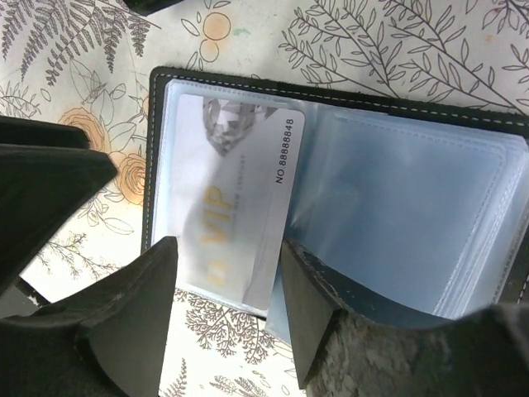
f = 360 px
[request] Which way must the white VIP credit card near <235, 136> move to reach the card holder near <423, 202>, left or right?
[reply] right
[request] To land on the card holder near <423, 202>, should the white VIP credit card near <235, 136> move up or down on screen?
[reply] down
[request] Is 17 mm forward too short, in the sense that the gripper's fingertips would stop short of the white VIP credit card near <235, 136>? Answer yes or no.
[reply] yes
